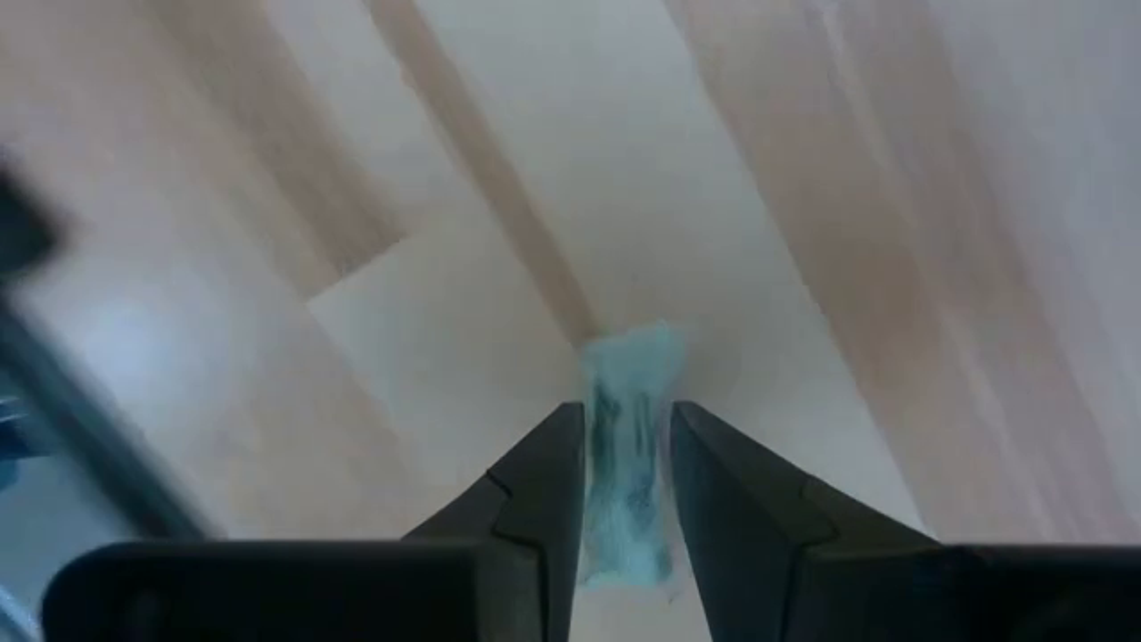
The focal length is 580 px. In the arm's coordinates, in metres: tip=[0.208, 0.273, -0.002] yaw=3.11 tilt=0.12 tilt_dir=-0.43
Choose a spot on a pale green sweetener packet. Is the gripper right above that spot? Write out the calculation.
Pale green sweetener packet: at (626, 468)
Spot straight below the gripper: (629, 405)
Error right in the picture ≈ 0.000 m
Error up in the picture ≈ -0.014 m
Picture right, in the arm's axes = (cos(yaw), sin(yaw)) = (cos(3.11), sin(3.11)) = (-1.000, 0.032)
Picture up, in the arm's axes = (-sin(yaw), cos(yaw)) = (-0.032, -1.000)
Move = error right * picture right + error up * picture up = 0.000 * (-1.000, 0.032) + (-0.014) * (-0.032, -1.000) = (0.000, 0.014) m
Goal = tip + move = (0.208, 0.273) + (0.000, 0.014) = (0.208, 0.287) m
Length of the move = sqrt(0.000^2 + 0.014^2) = 0.014 m
Lined up (within 0.02 m)? 0.014 < 0.02, so yes
